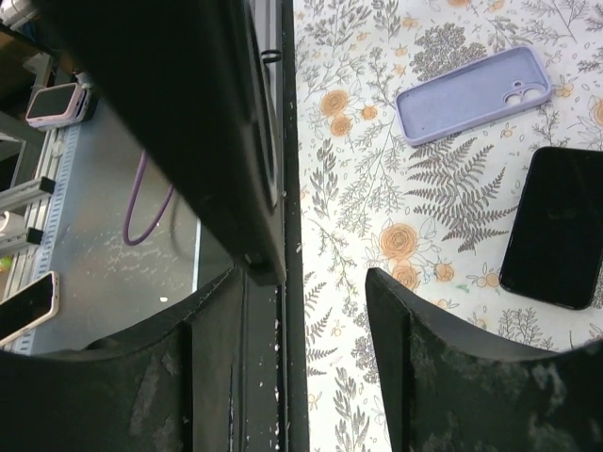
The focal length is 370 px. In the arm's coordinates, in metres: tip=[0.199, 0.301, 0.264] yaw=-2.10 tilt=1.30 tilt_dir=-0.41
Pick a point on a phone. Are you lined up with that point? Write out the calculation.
Phone: at (551, 264)
Where the gripper would land, going straight down: (406, 341)
Offset right in the image: about 0.136 m
Offset up in the image: about 0.057 m
Image right, in the arm's axes = (cos(yaw), sin(yaw)) = (cos(-2.10), sin(-2.10)) = (-0.505, -0.863)
Image up, in the arm's axes = (-sin(yaw), cos(yaw)) = (0.863, -0.505)
Move = offset right * image right + offset up * image up = 0.136 * (-0.505, -0.863) + 0.057 * (0.863, -0.505) = (-0.019, -0.146) m
Goal = tip + move = (0.199, 0.301) + (-0.019, -0.146) = (0.180, 0.155) m
Distance to move = sqrt((-0.019)^2 + (-0.146)^2) = 0.147 m
Lined up (within 0.02 m)? 0.147 >= 0.02, so no
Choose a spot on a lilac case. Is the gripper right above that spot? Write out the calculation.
Lilac case: at (469, 96)
Where the gripper would land, going straight down: (406, 341)
Offset right in the image: about 0.103 m
Offset up in the image: about 0.256 m
Image right, in the arm's axes = (cos(yaw), sin(yaw)) = (cos(-2.10), sin(-2.10)) = (-0.505, -0.863)
Image up, in the arm's axes = (-sin(yaw), cos(yaw)) = (0.863, -0.505)
Move = offset right * image right + offset up * image up = 0.103 * (-0.505, -0.863) + 0.256 * (0.863, -0.505) = (0.169, -0.218) m
Goal = tip + move = (0.199, 0.301) + (0.169, -0.218) = (0.368, 0.083) m
Distance to move = sqrt(0.169^2 + (-0.218)^2) = 0.276 m
Lined up (within 0.02 m)? 0.276 >= 0.02, so no
